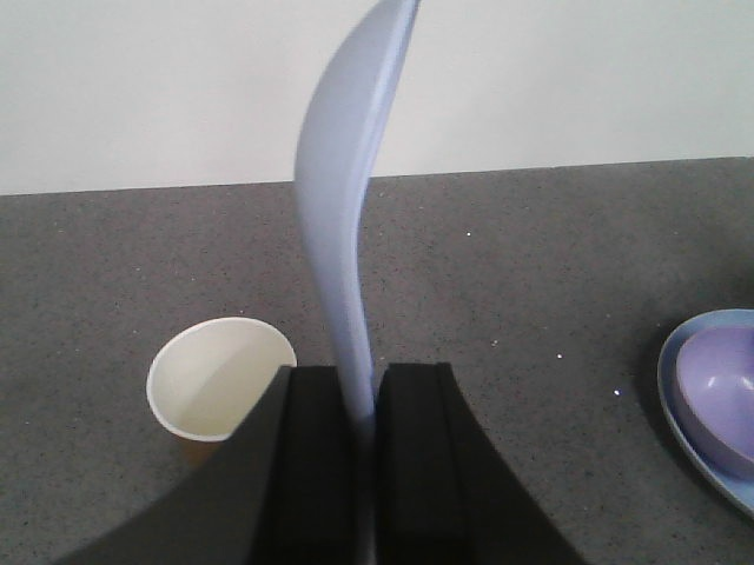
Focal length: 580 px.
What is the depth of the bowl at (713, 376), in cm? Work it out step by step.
Real size ≈ 11.5 cm
Edge pixels: (713, 327), (713, 463)
Size in pixels = 463 − 327 = 136 px
Distance = focal length × real size / size in pixels = 580 × 11.5 / 136 = 49.0 cm
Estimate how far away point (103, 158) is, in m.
0.66
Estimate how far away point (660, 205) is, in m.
0.71
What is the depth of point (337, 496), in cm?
8.1
